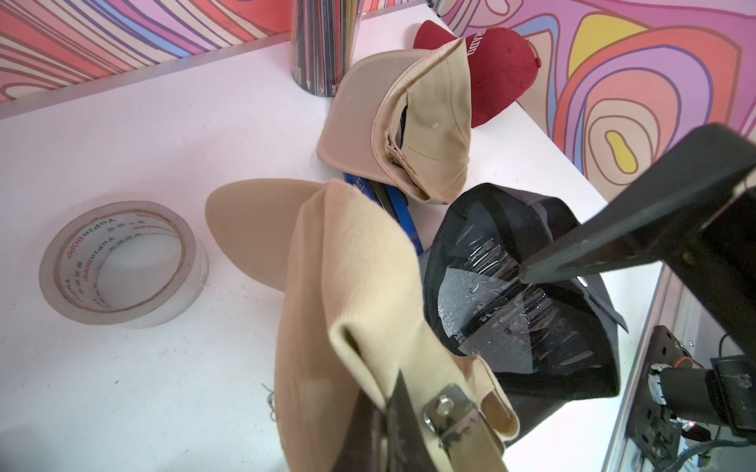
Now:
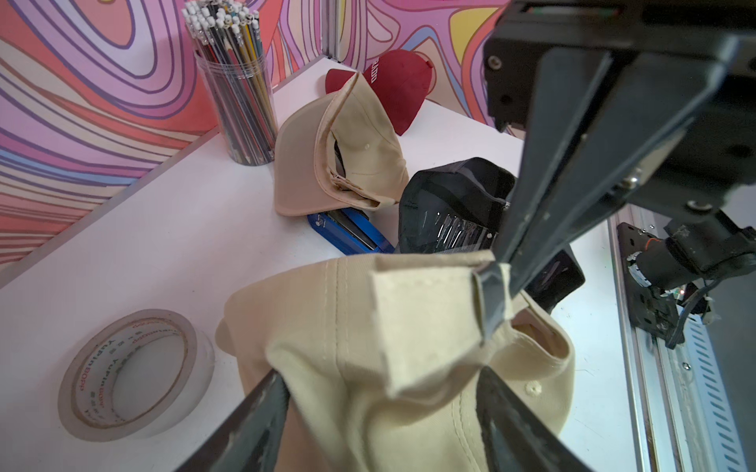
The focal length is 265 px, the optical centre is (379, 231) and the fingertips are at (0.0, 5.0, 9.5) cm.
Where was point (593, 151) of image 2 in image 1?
out of view
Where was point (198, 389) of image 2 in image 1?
[181, 304]
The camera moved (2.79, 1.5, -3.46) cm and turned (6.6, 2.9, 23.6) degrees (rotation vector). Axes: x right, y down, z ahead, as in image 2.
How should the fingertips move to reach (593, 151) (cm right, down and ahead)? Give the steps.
Same point in image 1: out of view, so can't triangulate
Estimated depth: about 8.1 cm
Right of the camera = (x - centre x) * depth / focal length = (593 - 379) * 8.1 / 265 = 6.5 cm
Down from the camera = (y - centre y) * depth / focal length = (151 - 231) * 8.1 / 265 = -2.4 cm
Offset = (right, down, depth) - fingertips = (6.5, -2.4, 8.1) - (0.0, 5.0, 9.5) = (6.5, -7.4, -1.4) cm
Between the fingers? no
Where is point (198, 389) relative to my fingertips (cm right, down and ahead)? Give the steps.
Same point in image 1: (181, 304)
Lens distortion: small, but non-square pixels can throw off triangulation
Estimated depth: about 25.0 cm
Right of the camera: about -17.1 cm
Down from the camera: about 14.0 cm
Offset = (right, down, depth) - fingertips = (-17.1, 14.0, 25.0) - (0.0, 5.0, 9.5) = (-17.1, 9.0, 15.5) cm
Between the fingers? no
